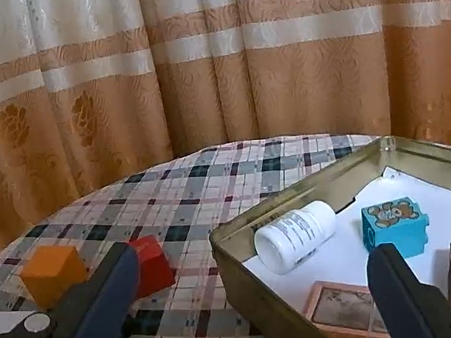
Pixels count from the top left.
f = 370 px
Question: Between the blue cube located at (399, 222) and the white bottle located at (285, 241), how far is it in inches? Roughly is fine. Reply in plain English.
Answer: Roughly 3 in.

